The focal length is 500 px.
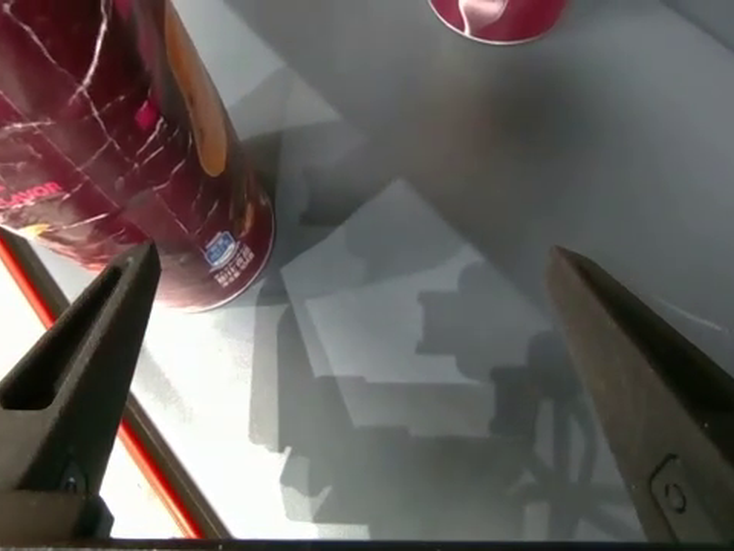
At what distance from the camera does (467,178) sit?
22.1 cm

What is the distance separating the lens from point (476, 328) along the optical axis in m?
0.20

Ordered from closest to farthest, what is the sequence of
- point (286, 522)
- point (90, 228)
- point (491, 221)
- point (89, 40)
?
point (89, 40) < point (90, 228) < point (286, 522) < point (491, 221)

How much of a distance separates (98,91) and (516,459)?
0.17 m

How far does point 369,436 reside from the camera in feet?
0.61

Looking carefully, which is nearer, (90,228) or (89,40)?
(89,40)

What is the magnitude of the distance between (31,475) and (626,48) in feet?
0.91

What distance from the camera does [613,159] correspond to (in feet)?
0.74

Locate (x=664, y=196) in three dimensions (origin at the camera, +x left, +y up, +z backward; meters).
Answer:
(-0.124, 0.033, -0.222)

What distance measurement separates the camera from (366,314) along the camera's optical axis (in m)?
0.20

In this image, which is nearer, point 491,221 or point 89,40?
point 89,40

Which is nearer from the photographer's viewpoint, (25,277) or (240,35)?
(25,277)

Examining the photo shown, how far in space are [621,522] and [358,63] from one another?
216mm

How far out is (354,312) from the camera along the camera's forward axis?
0.20 meters

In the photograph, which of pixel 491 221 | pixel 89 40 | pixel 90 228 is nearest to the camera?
pixel 89 40

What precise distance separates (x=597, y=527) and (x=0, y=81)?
8.26 inches

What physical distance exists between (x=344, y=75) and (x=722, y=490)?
21.2 cm

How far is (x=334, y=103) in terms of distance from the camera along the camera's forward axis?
0.23 meters

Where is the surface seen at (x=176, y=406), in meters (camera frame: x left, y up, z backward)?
(0.074, -0.051, -0.186)

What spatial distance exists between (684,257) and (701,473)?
16.2 cm

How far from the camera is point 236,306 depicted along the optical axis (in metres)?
0.20

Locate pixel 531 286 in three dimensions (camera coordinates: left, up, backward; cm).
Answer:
(-6.5, -0.5, -20.7)

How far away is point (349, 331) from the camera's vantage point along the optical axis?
0.648ft
